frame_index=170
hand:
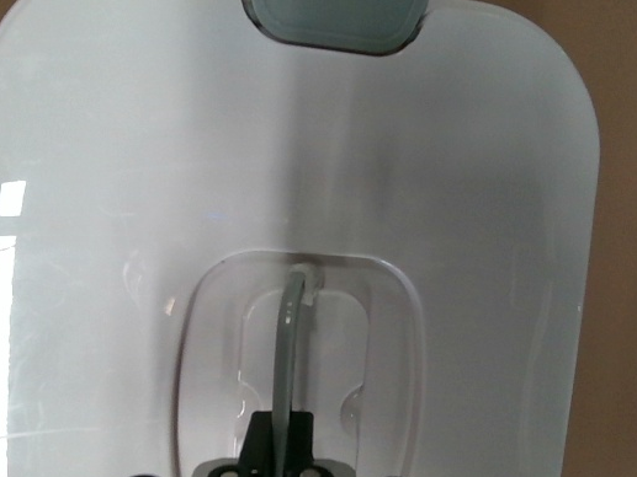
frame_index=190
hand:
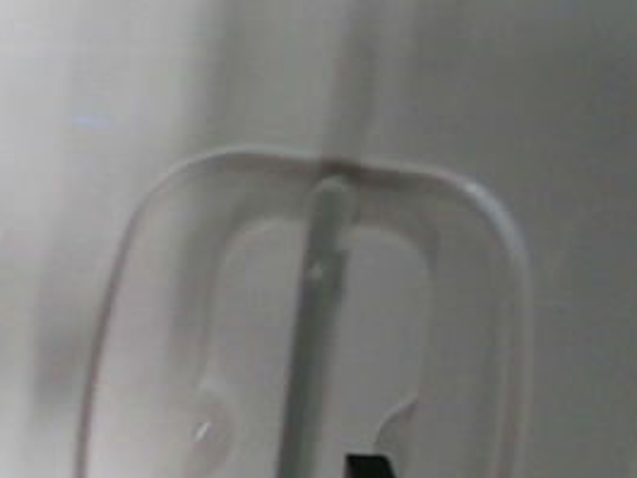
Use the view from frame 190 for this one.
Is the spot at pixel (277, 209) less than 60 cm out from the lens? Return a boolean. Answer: True
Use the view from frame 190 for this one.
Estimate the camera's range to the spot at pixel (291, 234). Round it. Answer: 25 cm.
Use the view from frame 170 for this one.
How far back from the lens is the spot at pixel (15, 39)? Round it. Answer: It's roughly 18 cm from the lens.
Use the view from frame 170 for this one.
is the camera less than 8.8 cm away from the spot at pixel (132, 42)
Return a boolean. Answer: False
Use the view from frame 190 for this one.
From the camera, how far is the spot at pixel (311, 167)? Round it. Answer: About 25 cm.
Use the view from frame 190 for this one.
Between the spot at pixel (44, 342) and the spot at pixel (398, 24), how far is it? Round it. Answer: 12 cm
